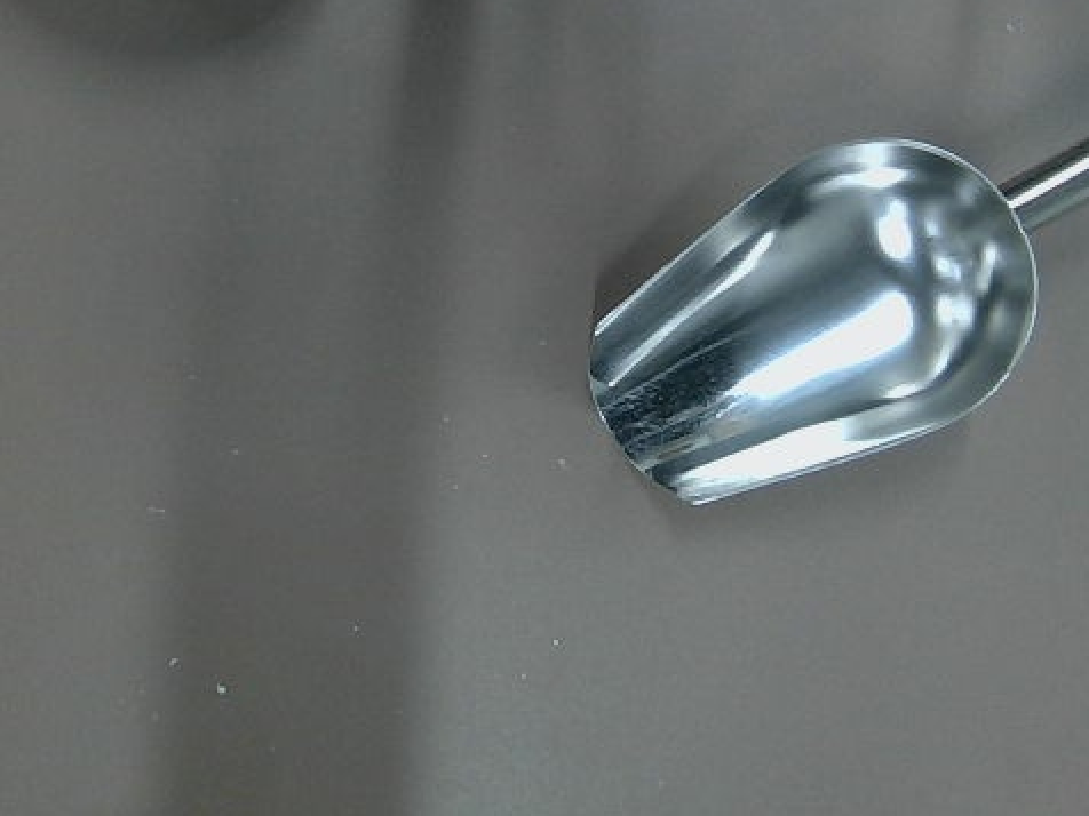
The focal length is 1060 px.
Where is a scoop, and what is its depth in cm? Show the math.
Location: (856, 307)
Edge pixels: (907, 141), (991, 392)
Apparent span = √((991 - 907)² + (392 - 141)²) = 265 px
True span ≈ 8.4 cm
Depth = focal length · true span / apparent span = 1060 · 8.4 / 265 = 33.6 cm
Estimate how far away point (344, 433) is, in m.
0.373
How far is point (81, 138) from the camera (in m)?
0.376
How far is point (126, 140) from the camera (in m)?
0.377
